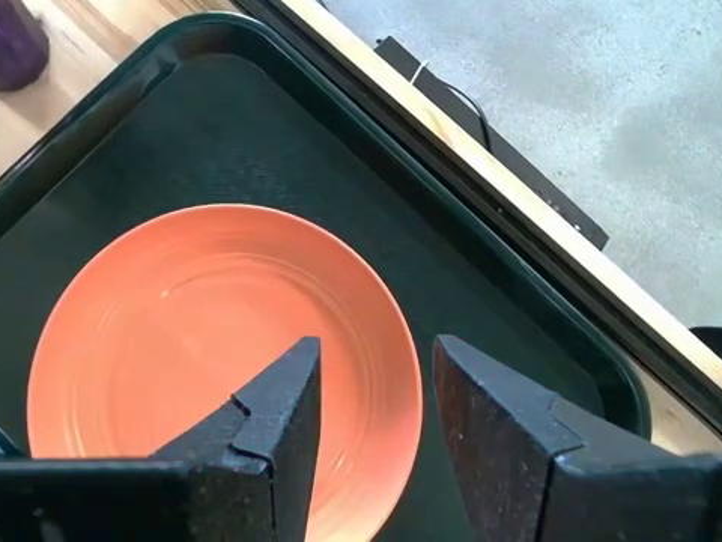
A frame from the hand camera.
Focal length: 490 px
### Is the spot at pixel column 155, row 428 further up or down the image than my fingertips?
down

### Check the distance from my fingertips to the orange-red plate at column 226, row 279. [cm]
24.9 centimeters

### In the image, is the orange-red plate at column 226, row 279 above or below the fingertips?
above

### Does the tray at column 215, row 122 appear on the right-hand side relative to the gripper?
no

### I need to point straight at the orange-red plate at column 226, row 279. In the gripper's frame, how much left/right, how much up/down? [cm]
8.8 centimeters left; 6.9 centimeters down

